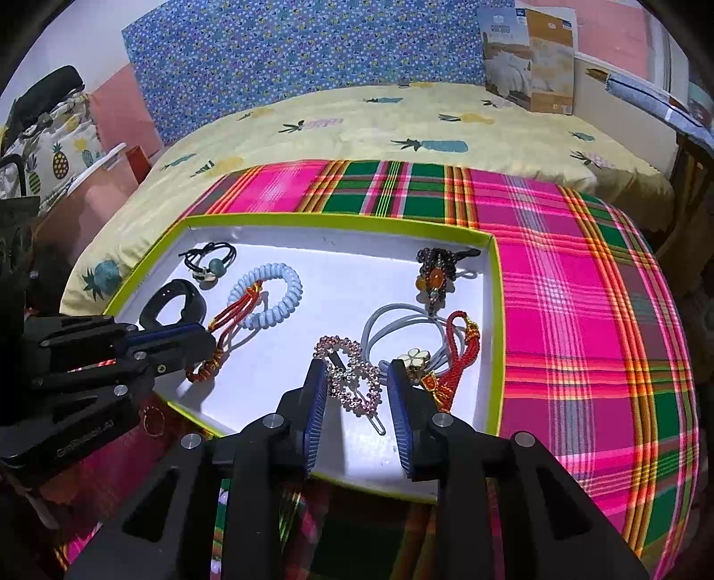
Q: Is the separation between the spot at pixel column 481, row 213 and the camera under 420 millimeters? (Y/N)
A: Y
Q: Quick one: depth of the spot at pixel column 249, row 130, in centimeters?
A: 80.2 centimeters
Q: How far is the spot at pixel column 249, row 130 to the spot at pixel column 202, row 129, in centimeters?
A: 43.1 centimeters
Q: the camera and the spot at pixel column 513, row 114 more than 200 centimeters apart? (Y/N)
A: N
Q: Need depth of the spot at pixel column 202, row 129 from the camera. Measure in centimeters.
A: 97.4 centimeters
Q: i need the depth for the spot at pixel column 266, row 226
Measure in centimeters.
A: 21.2 centimeters
